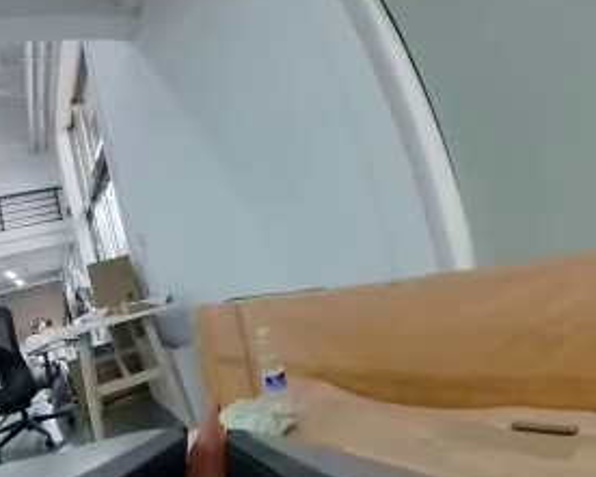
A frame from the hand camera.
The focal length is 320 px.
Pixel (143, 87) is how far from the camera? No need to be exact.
177 cm.
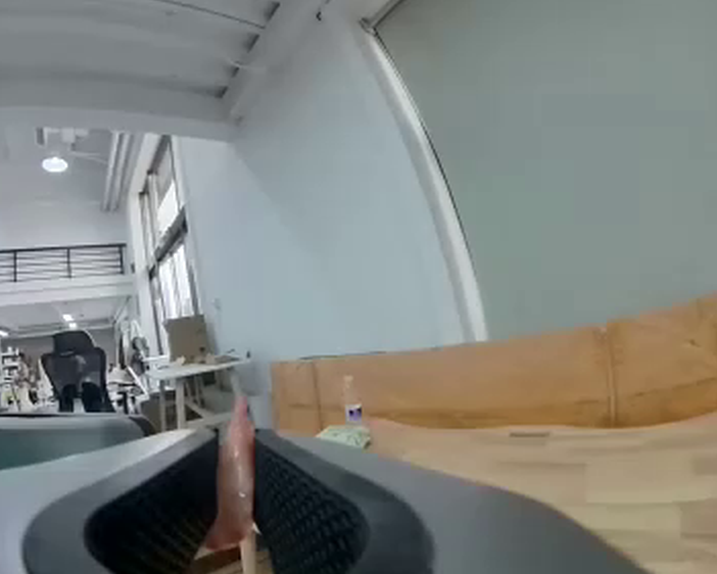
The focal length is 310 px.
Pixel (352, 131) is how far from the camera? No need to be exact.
141 cm.
